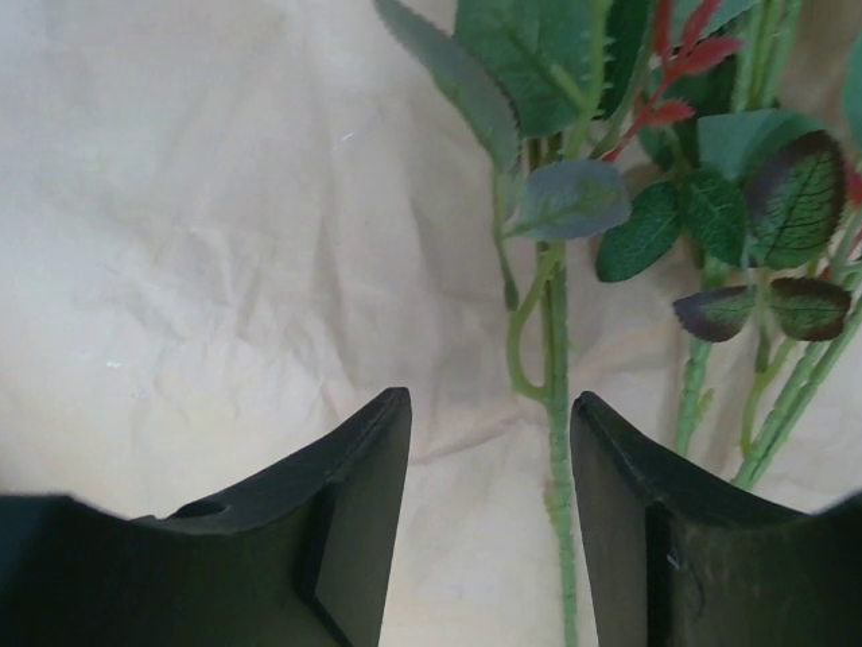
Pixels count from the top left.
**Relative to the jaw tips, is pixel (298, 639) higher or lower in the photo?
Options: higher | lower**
lower

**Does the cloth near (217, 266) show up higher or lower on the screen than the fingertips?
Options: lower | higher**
higher

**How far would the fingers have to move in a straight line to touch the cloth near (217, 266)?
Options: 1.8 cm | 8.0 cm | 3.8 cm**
8.0 cm

